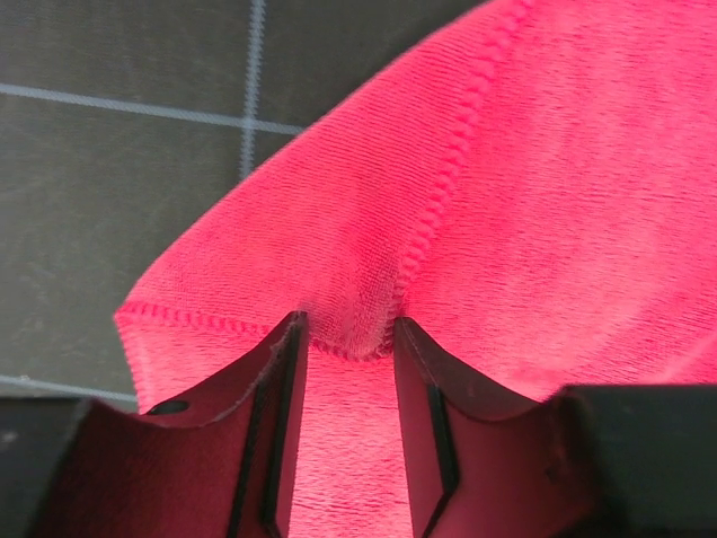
Operator: Report the depth value at point (299,518). A rough figure will do.
Robot: 17 cm
Operator: What is the depth value of point (557,172)? A rough figure will do.
Robot: 14 cm
Operator: Point (230,420) and point (79,106): which of them is farther from the lens?
Robot: point (79,106)
Operator: Depth to point (463,247), please. A rough figure will do.
Robot: 15 cm
Operator: If I'm looking through this camera, how far away is point (610,42)? A rough figure will do.
Robot: 13 cm
Operator: what depth is point (369,161) at
A rough figure will do.
Robot: 14 cm
